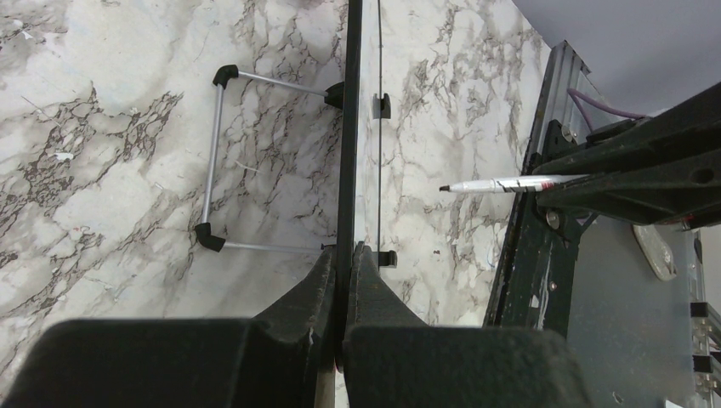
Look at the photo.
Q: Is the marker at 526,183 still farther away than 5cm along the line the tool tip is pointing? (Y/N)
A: Y
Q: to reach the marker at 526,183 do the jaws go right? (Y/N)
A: Y
